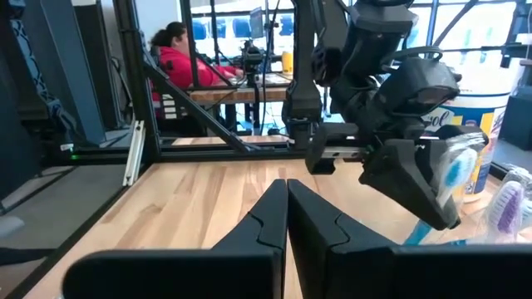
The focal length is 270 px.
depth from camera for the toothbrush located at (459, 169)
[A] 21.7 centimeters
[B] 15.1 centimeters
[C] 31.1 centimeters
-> A
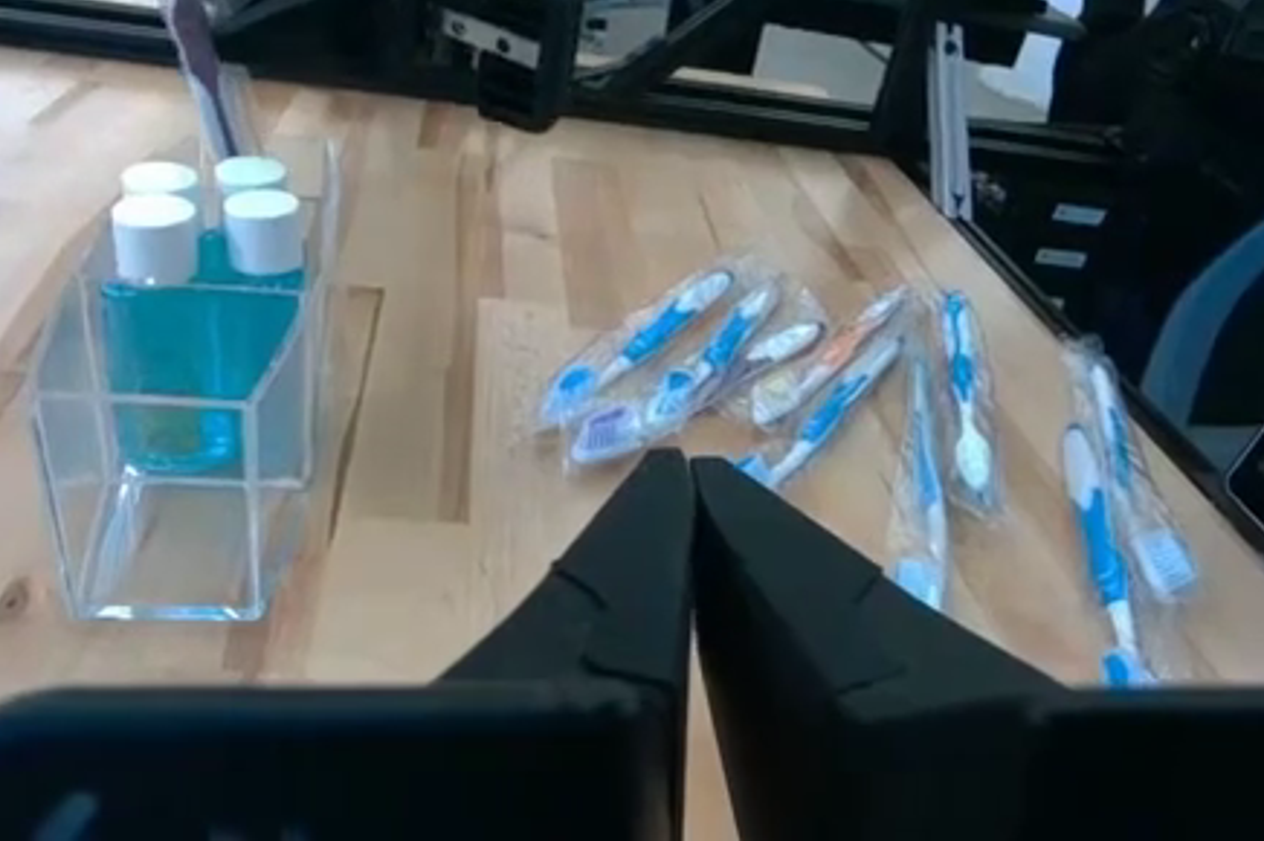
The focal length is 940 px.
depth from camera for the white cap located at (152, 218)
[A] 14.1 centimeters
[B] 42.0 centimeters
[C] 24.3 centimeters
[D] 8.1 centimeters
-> C
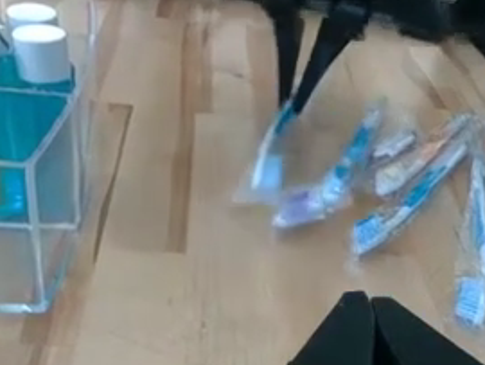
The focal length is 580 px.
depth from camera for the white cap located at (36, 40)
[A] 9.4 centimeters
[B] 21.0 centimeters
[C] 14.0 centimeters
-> B
